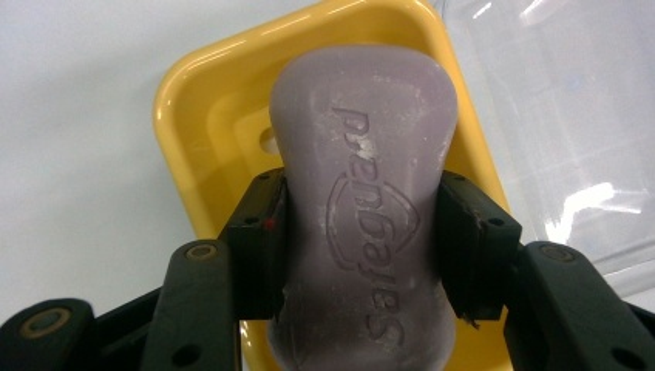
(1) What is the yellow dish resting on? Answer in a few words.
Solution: A white surface
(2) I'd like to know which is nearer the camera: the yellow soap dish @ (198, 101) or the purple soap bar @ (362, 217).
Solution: The purple soap bar
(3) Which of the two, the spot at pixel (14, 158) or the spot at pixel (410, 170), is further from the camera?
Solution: The spot at pixel (14, 158)
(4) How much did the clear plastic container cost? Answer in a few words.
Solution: Can't tell from the photo
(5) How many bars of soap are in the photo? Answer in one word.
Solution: One
